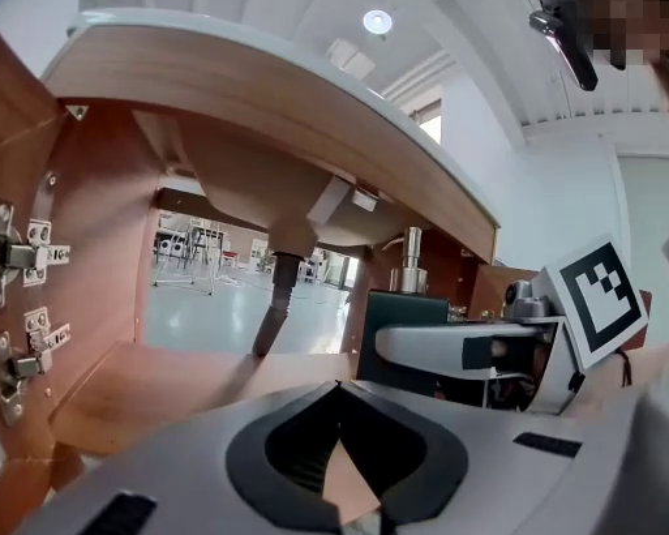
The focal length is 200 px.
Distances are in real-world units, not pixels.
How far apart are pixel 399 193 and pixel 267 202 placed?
0.149 meters

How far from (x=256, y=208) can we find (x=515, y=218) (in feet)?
8.676

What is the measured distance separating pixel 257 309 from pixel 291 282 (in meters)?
1.106

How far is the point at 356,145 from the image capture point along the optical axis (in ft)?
0.459

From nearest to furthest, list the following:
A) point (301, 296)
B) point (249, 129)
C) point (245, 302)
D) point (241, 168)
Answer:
point (249, 129) → point (241, 168) → point (245, 302) → point (301, 296)

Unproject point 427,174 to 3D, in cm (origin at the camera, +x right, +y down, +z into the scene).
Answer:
(9.4, -9.7, 18.3)

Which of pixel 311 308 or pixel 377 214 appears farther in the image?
pixel 311 308

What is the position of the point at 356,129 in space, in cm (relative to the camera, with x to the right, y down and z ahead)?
(1.7, -10.8, 13.9)

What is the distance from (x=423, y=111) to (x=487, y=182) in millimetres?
2889

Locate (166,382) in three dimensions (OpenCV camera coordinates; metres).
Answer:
(-0.219, 0.144, 0.184)

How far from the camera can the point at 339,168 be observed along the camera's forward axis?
0.448 feet

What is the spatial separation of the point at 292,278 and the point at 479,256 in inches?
11.44

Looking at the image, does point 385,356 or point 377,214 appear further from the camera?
point 377,214

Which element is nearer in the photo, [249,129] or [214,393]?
[249,129]

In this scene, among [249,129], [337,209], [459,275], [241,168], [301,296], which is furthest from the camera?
[301,296]

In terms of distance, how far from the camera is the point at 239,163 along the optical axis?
187 mm

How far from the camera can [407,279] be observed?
15.7cm

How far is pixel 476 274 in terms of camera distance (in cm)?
31.1

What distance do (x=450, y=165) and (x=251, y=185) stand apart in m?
0.230

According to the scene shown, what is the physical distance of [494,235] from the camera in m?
0.292

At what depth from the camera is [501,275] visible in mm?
253

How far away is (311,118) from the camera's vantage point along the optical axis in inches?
4.75

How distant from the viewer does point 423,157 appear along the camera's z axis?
0.179 m
